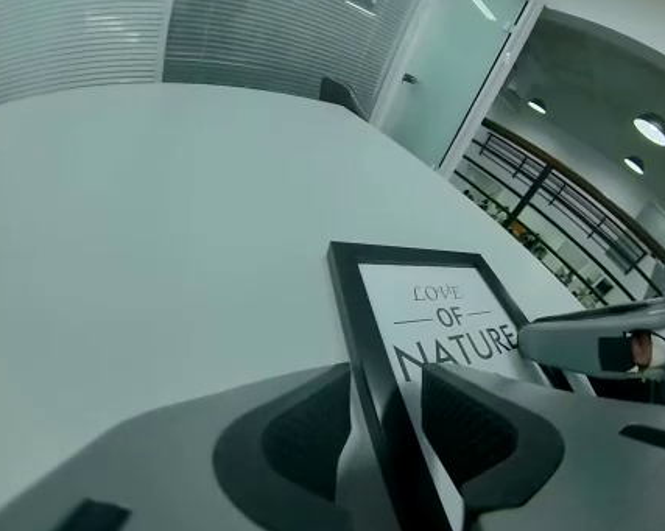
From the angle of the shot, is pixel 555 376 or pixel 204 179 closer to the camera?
pixel 555 376

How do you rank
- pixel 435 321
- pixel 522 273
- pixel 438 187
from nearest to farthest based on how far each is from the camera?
pixel 435 321, pixel 522 273, pixel 438 187

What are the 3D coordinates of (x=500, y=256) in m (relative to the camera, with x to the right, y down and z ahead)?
(0.212, -0.010, 0.252)

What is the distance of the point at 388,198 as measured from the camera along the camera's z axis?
272 millimetres

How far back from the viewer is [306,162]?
282 millimetres

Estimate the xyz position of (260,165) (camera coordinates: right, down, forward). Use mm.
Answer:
(-81, -107, 248)

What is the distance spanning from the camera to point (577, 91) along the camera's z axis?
251.7 cm

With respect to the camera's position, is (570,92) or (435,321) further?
(570,92)

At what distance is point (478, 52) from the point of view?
1235 millimetres

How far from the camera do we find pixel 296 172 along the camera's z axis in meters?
0.258

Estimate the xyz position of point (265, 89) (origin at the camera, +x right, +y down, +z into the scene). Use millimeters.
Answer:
(-342, -799, 942)

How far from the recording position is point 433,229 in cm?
25.0

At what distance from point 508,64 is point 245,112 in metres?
2.140

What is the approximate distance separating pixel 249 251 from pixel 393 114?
8.666 feet

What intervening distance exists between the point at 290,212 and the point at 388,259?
0.094 metres

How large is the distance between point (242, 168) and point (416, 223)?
0.645 feet

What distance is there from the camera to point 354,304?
0.466 ft

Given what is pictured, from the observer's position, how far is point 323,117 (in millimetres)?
464

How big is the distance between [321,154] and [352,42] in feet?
3.569

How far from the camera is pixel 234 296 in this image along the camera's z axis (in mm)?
136

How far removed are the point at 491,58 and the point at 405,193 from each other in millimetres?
2067

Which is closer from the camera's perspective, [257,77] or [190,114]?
[190,114]

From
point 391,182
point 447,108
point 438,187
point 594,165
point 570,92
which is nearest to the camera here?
point 391,182
